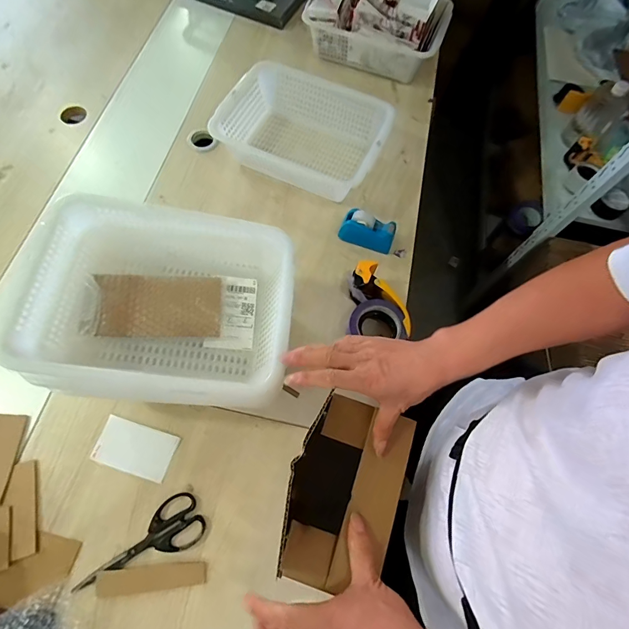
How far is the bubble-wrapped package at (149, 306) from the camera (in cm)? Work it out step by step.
Edges: (96, 305), (221, 309)
Physical span: about 19.6 cm
Apparent span = sqrt((221 - 96)^2 + (309 - 305)^2) = 125 px
Focal length: about 370 px
Depth = focal length * physical span / apparent span = 370 * 19.6 / 125 = 58.0 cm
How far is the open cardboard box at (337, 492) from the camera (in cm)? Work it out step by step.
Edges: (366, 403), (317, 590)
Physical span: about 26.3 cm
Apparent span = sqrt((366 - 317)^2 + (590 - 403)^2) = 193 px
Depth = focal length * physical span / apparent span = 370 * 26.3 / 193 = 50.4 cm
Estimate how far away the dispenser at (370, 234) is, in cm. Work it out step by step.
Edges: (342, 221), (394, 239)
Physical span: about 11.7 cm
Apparent span = sqrt((394 - 342)^2 + (239 - 221)^2) = 55 px
Depth = focal length * physical span / apparent span = 370 * 11.7 / 55 = 78.7 cm
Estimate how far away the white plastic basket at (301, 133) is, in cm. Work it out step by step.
Edges: (223, 98), (377, 158)
Physical span: about 37.9 cm
Apparent span = sqrt((377 - 223)^2 + (158 - 98)^2) = 165 px
Depth = focal length * physical span / apparent span = 370 * 37.9 / 165 = 85.0 cm
